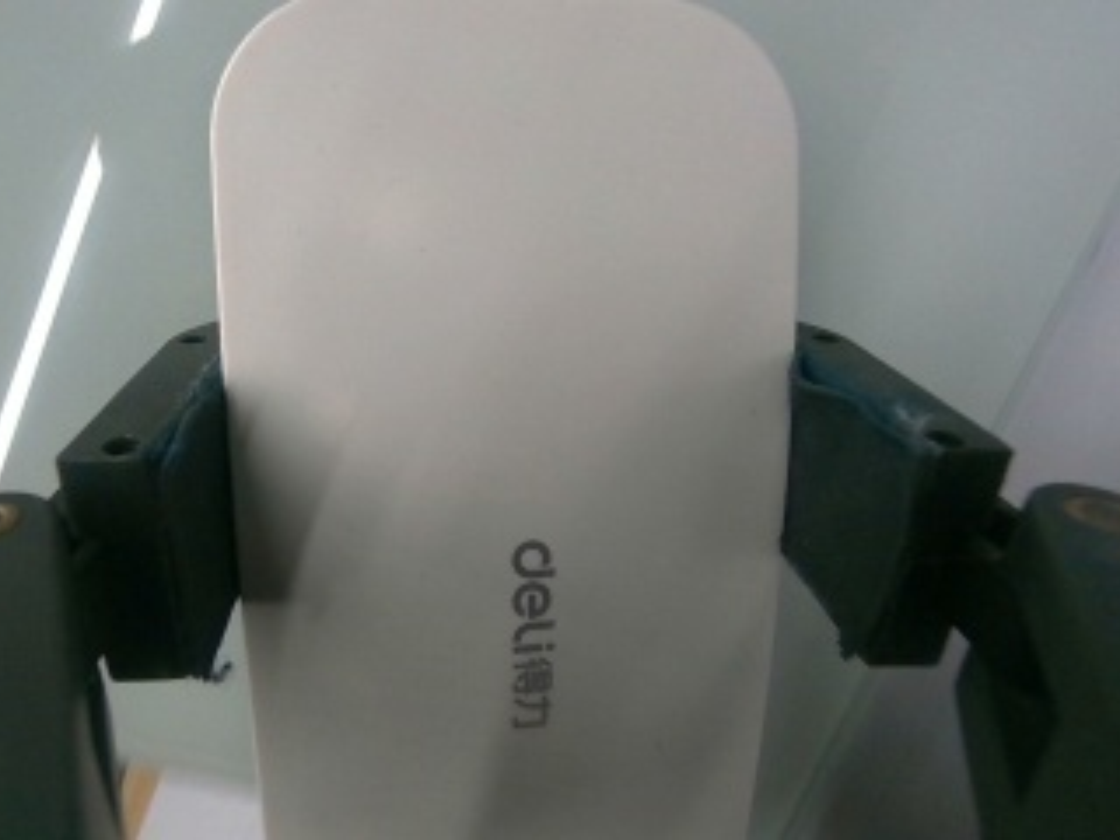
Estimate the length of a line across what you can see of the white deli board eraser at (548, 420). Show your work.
Physical size ≈ 6.2 cm
Opposite edges: (232, 420), (785, 420)
Size in pixels = 785 - 232 = 553 px
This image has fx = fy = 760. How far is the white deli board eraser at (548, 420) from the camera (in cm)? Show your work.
Distance from the camera = focal length · physical size / size in pixels = 760 · 6.2 / 553 = 8.5 cm
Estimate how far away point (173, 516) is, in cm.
7.0
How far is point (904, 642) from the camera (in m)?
0.070
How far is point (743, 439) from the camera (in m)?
0.086
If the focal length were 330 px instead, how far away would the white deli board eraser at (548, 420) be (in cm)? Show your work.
Distance from the camera = focal length · physical size / size in pixels = 330 · 6.2 / 553 = 3.7 cm
